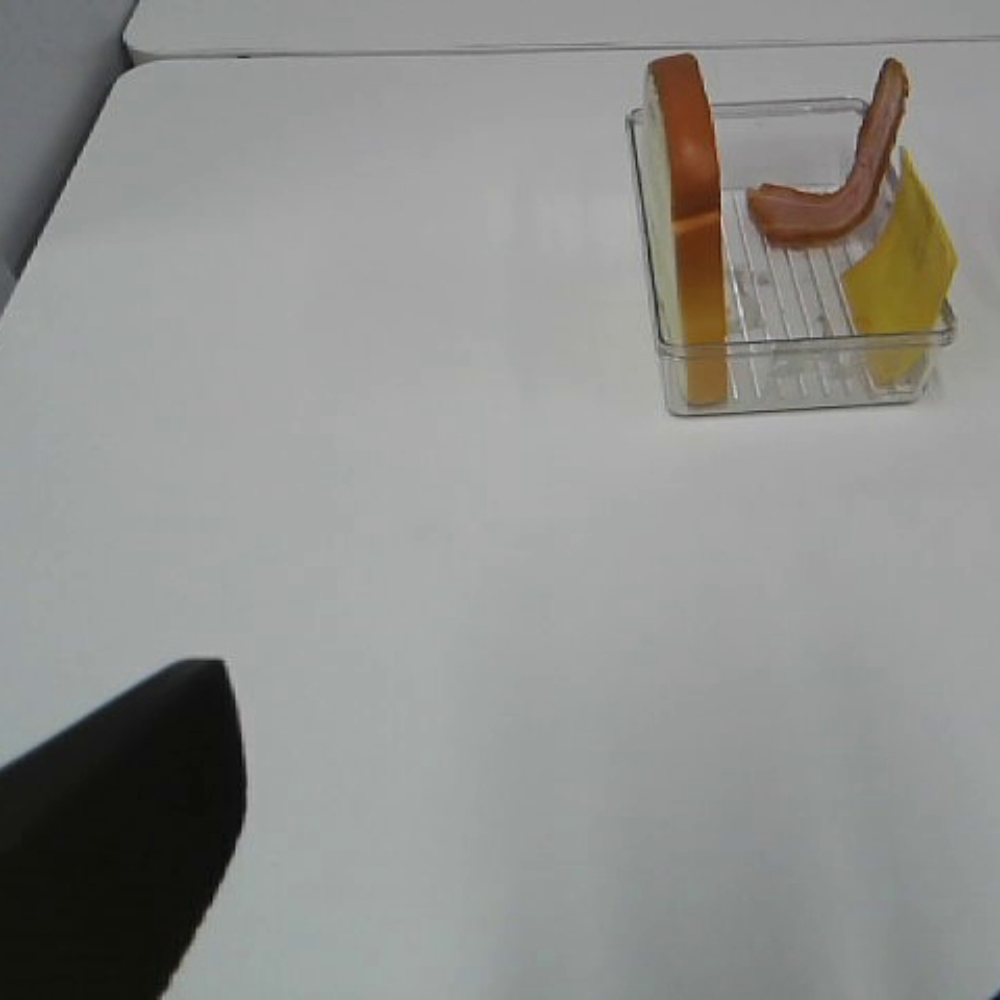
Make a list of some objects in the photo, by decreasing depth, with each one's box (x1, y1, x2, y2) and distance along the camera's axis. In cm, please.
brown sausage: [748, 58, 908, 246], 56.5 cm
clear plastic basket: [627, 98, 956, 415], 52.3 cm

